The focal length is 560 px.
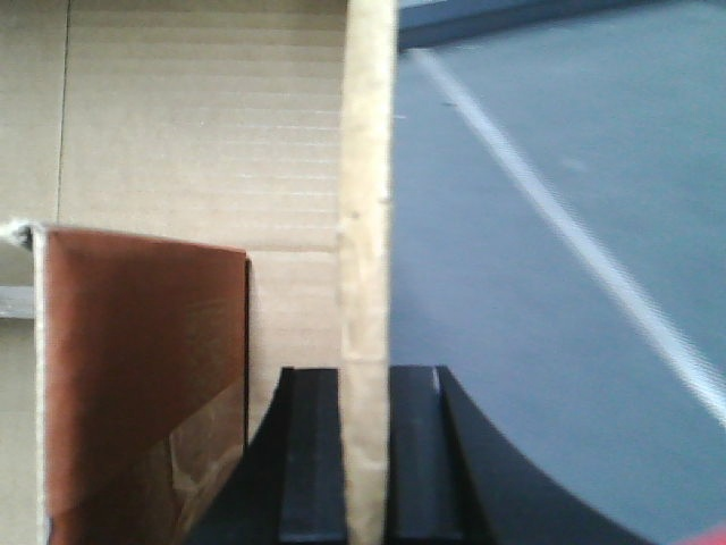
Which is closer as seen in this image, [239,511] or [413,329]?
[239,511]

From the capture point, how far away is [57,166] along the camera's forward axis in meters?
0.278

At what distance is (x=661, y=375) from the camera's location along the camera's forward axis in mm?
526

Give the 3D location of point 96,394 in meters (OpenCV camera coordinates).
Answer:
(-0.058, 0.030, 0.122)

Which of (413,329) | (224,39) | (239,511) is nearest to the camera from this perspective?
(239,511)

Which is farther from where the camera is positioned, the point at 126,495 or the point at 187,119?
the point at 187,119

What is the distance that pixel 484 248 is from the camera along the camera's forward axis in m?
0.646

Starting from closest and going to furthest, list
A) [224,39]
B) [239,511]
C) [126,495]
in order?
[239,511], [126,495], [224,39]

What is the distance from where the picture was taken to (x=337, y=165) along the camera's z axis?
275 mm

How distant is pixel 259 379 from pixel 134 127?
137 mm

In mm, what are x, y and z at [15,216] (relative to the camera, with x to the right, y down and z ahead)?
(-170, -18, 276)

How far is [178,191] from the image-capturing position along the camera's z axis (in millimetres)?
275

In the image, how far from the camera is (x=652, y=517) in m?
0.452

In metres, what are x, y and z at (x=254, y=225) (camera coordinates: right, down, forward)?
(-0.053, -0.014, 0.275)

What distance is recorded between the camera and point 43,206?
0.276 meters

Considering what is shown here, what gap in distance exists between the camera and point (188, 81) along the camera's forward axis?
273 millimetres

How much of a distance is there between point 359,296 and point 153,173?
222mm

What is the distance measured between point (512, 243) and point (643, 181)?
223 mm

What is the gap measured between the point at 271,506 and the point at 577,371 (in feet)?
1.698

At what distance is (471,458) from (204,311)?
141mm

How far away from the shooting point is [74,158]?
27.8 cm

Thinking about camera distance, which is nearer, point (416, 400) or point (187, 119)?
point (416, 400)

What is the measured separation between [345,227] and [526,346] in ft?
1.676
